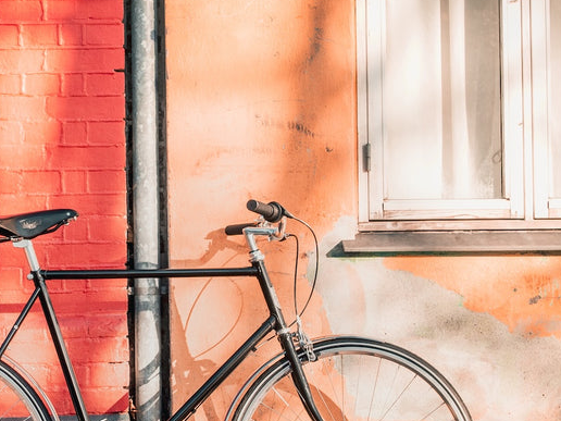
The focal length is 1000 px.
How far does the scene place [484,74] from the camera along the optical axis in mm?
4195

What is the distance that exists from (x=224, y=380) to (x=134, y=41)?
1312 millimetres

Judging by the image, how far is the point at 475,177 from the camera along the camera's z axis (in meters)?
4.16

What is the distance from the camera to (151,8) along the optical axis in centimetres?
378

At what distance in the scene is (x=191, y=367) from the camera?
3.81 meters

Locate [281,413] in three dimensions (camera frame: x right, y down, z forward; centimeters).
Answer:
(0, 77, 382)

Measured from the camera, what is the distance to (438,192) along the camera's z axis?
4.13 m

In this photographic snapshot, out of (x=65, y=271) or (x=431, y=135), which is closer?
(x=65, y=271)

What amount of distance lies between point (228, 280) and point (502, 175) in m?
1.19

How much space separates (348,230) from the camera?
3.94m

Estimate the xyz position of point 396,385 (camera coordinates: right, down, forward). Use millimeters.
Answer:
(433, 666, 3921)

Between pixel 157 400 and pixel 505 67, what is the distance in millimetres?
1898

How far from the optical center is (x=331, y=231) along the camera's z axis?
12.9 feet

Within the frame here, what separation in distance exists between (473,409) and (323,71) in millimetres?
1413

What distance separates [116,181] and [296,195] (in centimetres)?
69

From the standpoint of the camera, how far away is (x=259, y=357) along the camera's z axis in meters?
3.88

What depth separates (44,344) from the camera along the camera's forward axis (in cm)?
366

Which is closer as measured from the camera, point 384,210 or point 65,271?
point 65,271

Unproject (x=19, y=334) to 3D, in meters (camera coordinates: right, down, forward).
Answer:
(-0.97, 0.46, 3.64)

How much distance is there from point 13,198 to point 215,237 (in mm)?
780
